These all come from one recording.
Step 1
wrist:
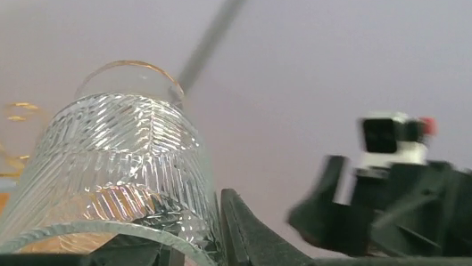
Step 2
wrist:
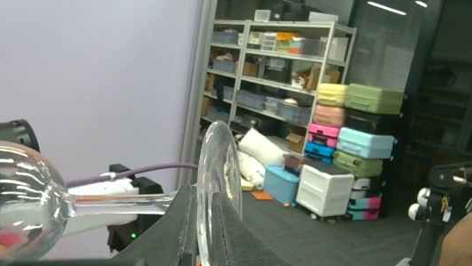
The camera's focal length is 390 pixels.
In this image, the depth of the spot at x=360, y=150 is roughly 372.5 centimeters.
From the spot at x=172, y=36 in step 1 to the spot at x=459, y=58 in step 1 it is 60.6 centimeters.
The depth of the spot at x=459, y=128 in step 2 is 397.6 centimeters.
